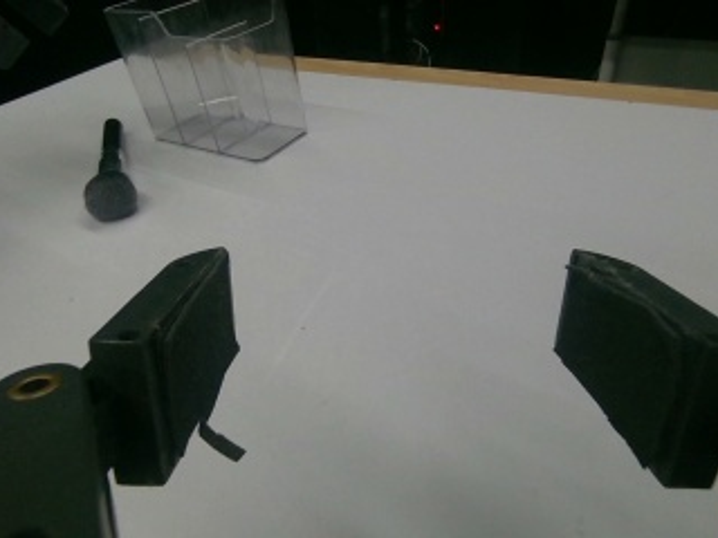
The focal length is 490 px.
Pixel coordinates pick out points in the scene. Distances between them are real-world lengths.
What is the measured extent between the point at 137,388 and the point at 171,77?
332 mm

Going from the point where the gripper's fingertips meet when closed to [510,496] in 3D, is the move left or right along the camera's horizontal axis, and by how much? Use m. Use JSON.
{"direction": "right", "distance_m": 0.039}

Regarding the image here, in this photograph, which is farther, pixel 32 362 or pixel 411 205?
pixel 411 205

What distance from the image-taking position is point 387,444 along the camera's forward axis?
0.558 feet

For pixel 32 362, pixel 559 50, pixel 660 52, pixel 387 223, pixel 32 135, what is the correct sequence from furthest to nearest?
pixel 559 50, pixel 660 52, pixel 32 135, pixel 387 223, pixel 32 362

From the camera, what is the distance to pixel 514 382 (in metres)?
0.184

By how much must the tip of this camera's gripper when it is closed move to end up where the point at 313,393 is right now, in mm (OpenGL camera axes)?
(-27, -42, -78)

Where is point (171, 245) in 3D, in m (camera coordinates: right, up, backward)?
(-0.108, 0.014, -0.281)

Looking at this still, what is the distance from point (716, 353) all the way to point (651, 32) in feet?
5.648

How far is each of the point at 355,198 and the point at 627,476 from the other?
0.665 feet

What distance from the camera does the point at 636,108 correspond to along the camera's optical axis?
1.153ft

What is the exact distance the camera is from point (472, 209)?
0.276 metres

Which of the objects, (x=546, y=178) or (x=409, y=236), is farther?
(x=546, y=178)

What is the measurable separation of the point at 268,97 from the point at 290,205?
0.093 meters

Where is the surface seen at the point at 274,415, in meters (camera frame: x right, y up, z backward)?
(-0.032, -0.056, -0.184)

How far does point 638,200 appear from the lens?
0.869 feet

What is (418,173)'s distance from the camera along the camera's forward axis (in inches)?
12.36

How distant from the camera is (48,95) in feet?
1.737

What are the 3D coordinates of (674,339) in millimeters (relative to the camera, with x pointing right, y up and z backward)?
(45, -10, -70)

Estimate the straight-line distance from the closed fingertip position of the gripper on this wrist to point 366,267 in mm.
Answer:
134

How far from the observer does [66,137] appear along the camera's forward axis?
0.430 metres

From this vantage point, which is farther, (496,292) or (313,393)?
(496,292)

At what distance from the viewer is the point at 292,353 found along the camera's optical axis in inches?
8.18

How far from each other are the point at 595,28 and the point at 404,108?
1.402 meters

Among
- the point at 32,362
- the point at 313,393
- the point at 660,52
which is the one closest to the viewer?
the point at 313,393

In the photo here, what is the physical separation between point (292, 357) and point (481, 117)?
253 millimetres

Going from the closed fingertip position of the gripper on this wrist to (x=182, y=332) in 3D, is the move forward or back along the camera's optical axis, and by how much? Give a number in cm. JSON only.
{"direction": "back", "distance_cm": 3.8}
